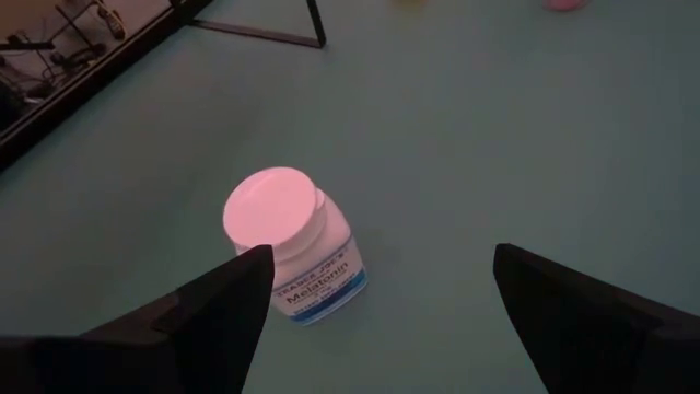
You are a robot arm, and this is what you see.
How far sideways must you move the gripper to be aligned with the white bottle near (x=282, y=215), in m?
Left: 0.037 m
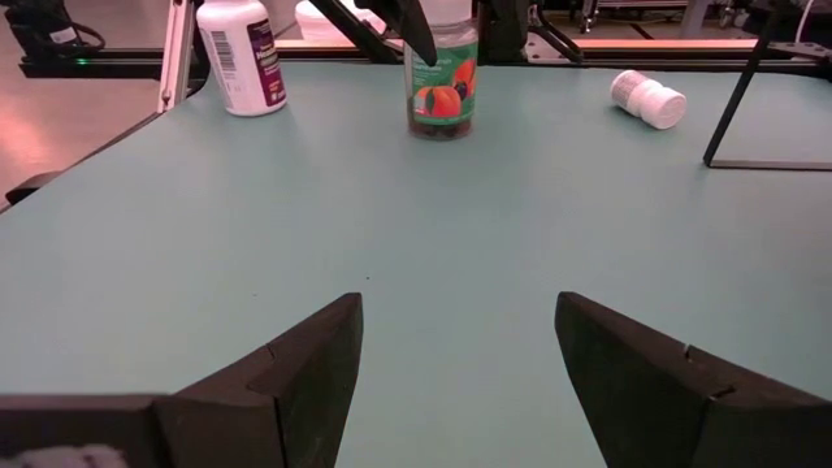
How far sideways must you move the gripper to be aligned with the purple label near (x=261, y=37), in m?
Left: 0.160 m
